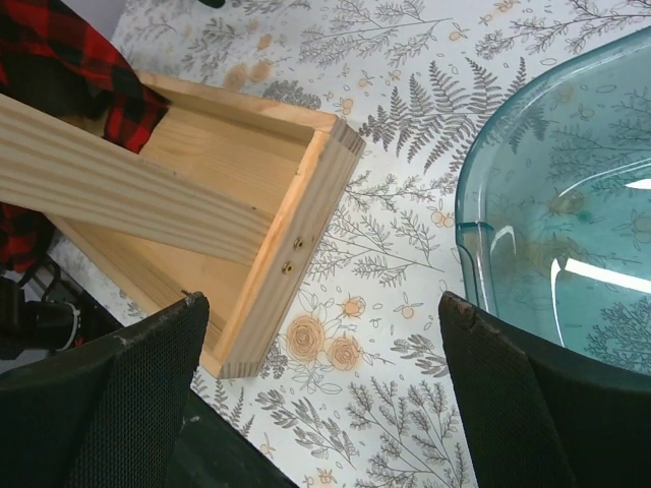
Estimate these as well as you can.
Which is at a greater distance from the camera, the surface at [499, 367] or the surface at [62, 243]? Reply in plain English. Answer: For the surface at [499, 367] versus the surface at [62, 243], the deeper object is the surface at [62, 243].
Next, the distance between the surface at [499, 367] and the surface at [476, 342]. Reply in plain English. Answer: The Euclidean distance from the surface at [499, 367] to the surface at [476, 342] measures 1.5 cm.
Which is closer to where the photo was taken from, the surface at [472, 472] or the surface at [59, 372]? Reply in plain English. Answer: Out of the surface at [472, 472] and the surface at [59, 372], closest to the camera is the surface at [59, 372].
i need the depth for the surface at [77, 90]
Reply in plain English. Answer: The z-distance from the camera to the surface at [77, 90] is 56.0 cm.
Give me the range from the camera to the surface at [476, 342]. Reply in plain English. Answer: By my estimate, the surface at [476, 342] is 11.0 cm from the camera.
